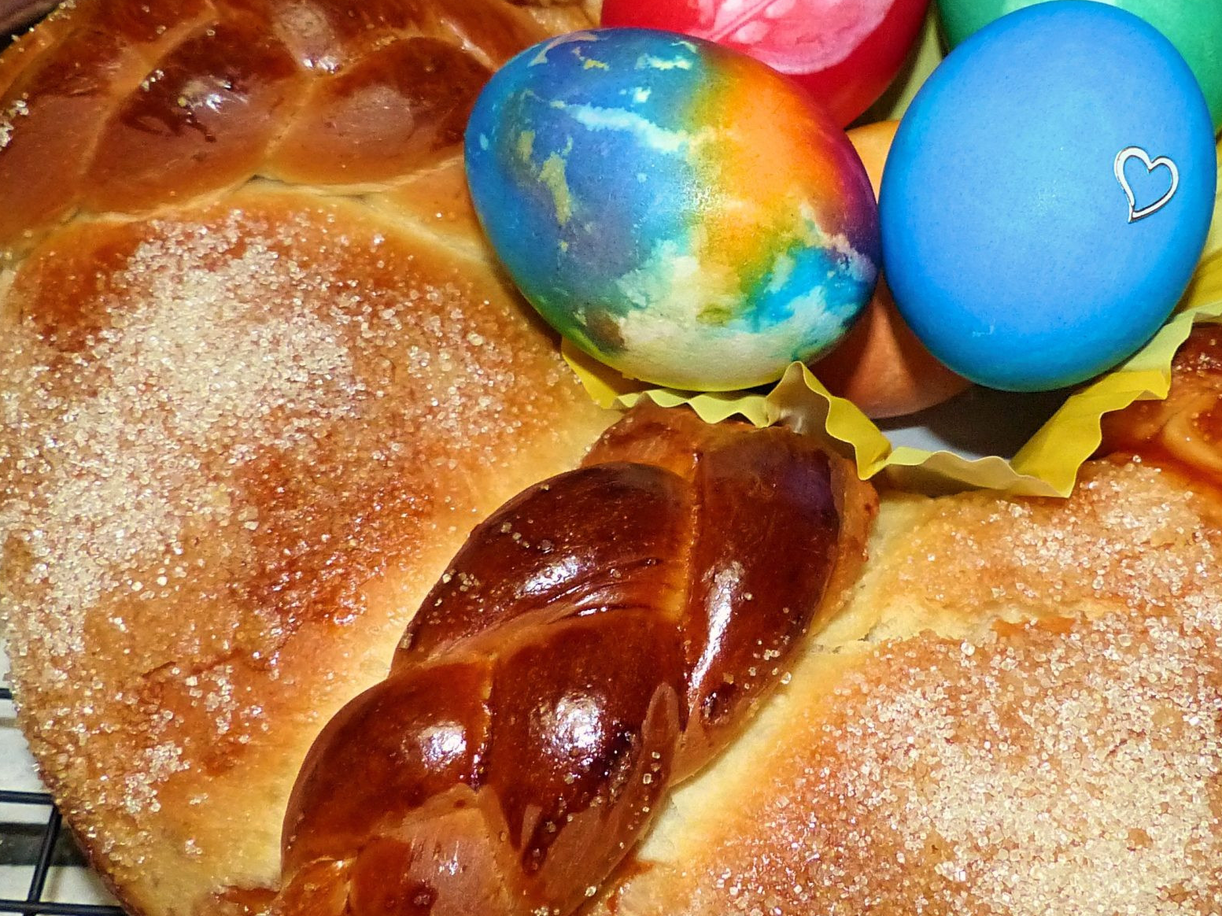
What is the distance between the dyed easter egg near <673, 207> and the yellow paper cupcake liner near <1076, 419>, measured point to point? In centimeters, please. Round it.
They're about 6 cm apart.
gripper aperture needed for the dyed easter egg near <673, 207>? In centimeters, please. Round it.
4 cm or so.
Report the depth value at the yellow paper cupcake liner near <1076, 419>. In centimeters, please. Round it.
Maybe 27 cm.
